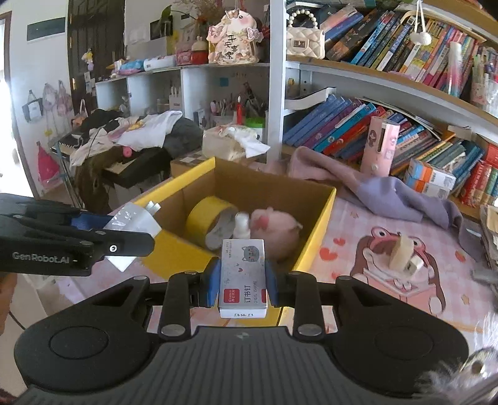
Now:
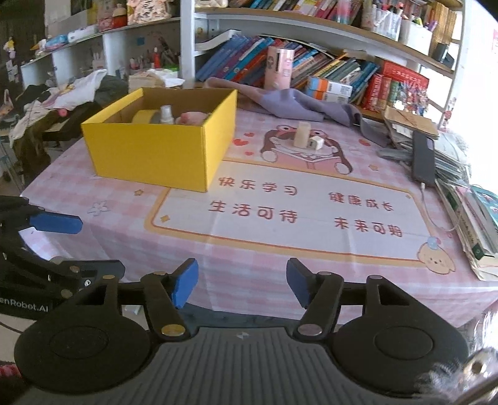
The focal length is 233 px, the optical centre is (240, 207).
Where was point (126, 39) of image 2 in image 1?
[208, 77]
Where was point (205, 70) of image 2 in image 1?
[295, 133]
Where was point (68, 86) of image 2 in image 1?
[138, 121]
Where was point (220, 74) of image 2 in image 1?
[312, 141]
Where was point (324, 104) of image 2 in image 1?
[425, 200]
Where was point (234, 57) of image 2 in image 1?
[329, 123]
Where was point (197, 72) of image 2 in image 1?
[285, 134]
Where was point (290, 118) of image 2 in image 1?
[387, 216]
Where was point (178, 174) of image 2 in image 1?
hidden
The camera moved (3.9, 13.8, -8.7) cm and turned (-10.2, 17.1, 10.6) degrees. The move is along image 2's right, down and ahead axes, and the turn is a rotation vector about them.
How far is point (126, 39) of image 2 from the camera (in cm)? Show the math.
Match in image 1: (208, 77)
Lens distortion: too large to triangulate
Depth by eye ≈ 77.9 cm
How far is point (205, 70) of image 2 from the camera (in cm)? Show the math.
Match in image 1: (295, 133)
Lens distortion: too large to triangulate
Depth by eye ≈ 74.4 cm
